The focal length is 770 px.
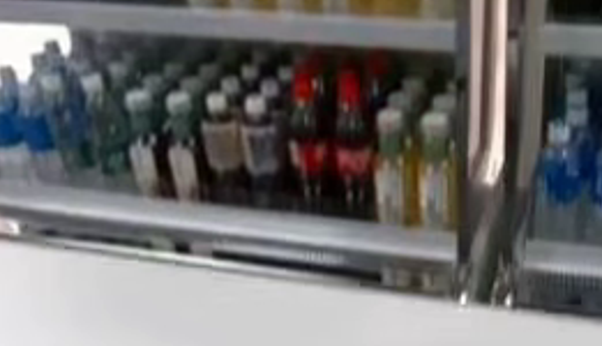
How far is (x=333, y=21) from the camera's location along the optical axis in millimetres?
1082

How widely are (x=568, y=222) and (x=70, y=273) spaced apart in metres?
0.822

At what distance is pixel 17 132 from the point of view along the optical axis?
142.5 cm

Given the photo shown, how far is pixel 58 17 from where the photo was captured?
4.169 ft

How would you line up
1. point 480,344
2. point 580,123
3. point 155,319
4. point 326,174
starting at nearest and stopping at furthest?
point 480,344 → point 155,319 → point 580,123 → point 326,174

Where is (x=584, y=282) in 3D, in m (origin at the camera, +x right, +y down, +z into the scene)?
(0.404, 0.156, 1.035)

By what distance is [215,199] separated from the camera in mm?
1321

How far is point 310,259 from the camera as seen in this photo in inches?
47.99

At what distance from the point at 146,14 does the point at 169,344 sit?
2.922 feet

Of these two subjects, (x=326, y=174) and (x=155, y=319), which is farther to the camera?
(x=326, y=174)

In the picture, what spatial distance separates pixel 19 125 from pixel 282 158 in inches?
18.65

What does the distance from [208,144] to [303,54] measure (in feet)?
0.773

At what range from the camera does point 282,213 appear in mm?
1269

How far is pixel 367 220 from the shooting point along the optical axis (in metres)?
1.229

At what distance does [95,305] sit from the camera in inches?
16.14

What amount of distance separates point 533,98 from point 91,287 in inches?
29.44

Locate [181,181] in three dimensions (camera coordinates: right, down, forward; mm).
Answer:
(-191, 16, 1326)

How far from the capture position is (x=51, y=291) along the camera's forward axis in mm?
426

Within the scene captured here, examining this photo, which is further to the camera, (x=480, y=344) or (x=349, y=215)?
(x=349, y=215)

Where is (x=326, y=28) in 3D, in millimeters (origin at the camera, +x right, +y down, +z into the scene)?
(40, -200, 1093)

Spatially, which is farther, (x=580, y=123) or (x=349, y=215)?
(x=349, y=215)

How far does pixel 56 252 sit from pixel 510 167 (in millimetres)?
754

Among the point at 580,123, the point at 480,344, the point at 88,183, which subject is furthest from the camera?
the point at 88,183
